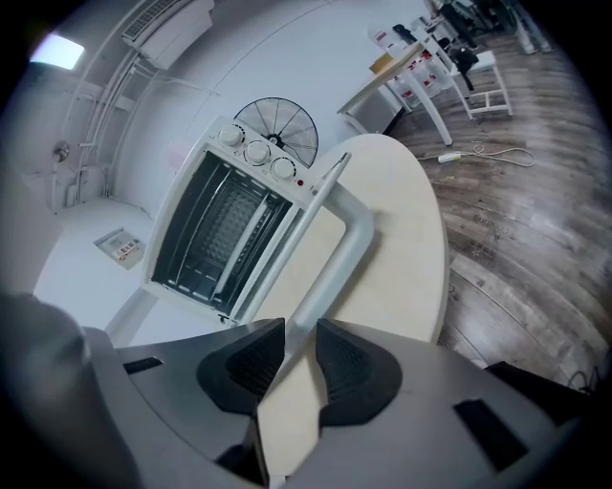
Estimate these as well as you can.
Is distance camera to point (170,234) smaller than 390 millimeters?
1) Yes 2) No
1
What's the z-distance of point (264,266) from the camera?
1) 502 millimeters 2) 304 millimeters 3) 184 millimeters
2
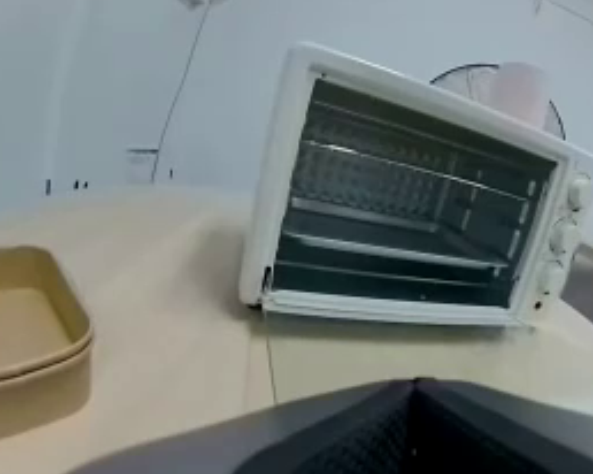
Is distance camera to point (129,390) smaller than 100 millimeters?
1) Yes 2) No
2
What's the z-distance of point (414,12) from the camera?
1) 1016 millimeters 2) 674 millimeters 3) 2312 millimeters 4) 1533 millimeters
4
